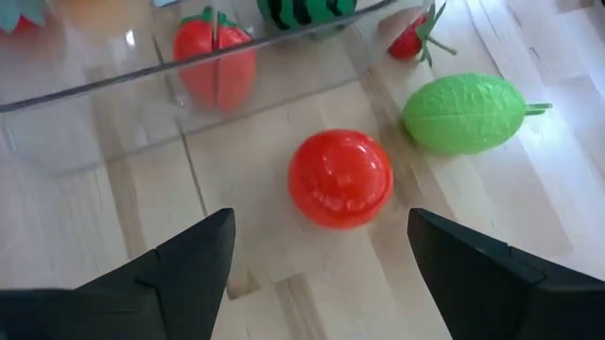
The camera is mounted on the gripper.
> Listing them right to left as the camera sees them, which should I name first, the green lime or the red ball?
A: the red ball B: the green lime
B
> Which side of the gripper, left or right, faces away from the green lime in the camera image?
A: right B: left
B
